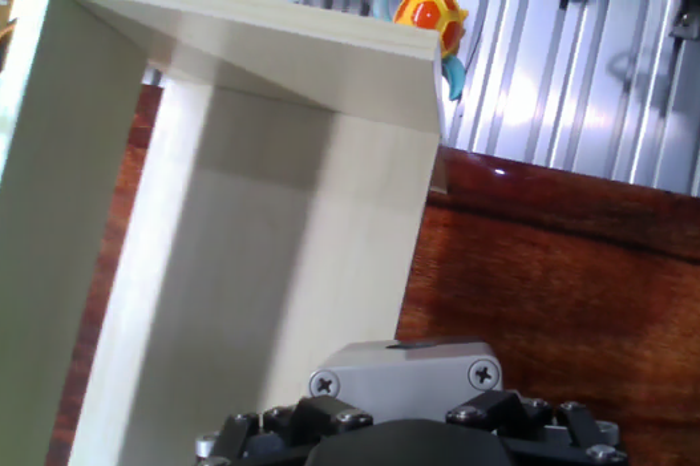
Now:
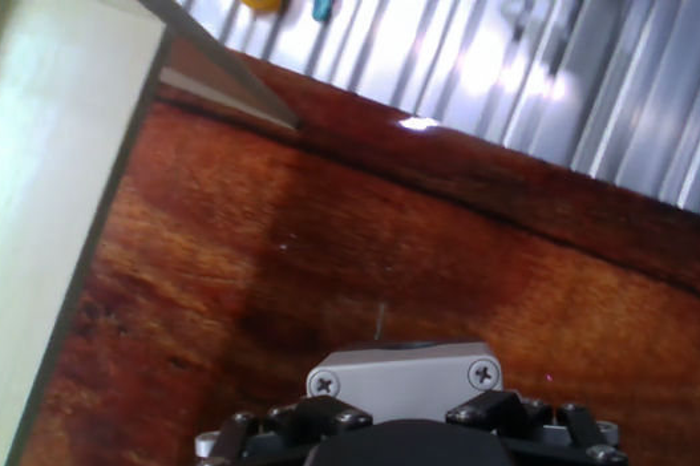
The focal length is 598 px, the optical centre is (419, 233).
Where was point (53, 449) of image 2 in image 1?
out of view
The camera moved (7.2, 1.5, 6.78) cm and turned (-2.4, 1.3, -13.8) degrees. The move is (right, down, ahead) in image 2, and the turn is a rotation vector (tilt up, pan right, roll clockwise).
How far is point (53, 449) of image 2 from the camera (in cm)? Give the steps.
Same point in image 1: out of view, so can't triangulate
Depth ≈ 50.8 cm
